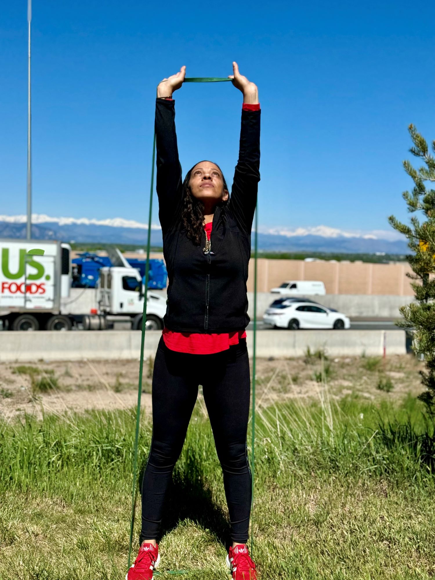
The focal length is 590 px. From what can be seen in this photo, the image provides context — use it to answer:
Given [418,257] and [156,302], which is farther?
[156,302]

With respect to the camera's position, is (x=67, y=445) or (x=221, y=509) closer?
(x=221, y=509)

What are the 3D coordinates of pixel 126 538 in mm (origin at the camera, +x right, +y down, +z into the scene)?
(-497, 1359, 3234)

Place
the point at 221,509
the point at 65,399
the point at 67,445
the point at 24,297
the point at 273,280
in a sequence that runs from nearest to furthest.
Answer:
the point at 221,509, the point at 67,445, the point at 65,399, the point at 24,297, the point at 273,280

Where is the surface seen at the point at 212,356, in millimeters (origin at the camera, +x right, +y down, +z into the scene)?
(-24, 318, 2832)

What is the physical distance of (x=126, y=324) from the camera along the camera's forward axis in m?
21.6

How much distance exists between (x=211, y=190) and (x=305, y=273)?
167ft

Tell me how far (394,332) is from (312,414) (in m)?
10.3

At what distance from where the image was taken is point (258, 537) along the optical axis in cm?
331

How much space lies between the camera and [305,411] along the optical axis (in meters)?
5.98

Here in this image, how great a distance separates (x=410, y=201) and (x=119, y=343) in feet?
33.8

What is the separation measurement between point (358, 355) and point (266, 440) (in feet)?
36.9

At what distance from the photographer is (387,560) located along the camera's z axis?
302cm

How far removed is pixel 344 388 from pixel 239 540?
805 centimetres

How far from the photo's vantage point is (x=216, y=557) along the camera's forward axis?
3068 mm

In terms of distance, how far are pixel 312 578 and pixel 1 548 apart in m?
1.61

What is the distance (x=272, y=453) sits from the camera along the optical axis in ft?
14.5

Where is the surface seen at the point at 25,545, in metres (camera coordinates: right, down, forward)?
(-1.02, 1.35, 3.13)

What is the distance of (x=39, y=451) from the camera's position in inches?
167

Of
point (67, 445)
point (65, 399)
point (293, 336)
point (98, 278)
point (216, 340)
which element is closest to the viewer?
point (216, 340)

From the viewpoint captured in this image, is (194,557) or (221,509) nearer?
(194,557)

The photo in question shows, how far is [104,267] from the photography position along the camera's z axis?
28453 millimetres

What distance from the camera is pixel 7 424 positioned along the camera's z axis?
186 inches
